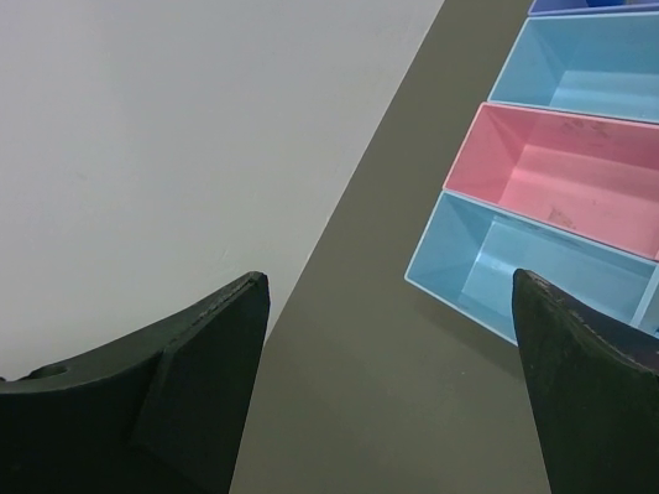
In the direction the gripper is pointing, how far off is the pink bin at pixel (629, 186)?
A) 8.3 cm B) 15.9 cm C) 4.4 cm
B
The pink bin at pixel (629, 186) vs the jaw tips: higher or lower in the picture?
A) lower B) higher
B
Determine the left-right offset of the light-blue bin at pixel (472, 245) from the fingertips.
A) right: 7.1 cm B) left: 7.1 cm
A
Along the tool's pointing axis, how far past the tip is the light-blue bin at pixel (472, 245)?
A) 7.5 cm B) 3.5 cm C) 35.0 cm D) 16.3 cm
D
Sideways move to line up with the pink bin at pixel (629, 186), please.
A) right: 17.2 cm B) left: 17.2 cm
A
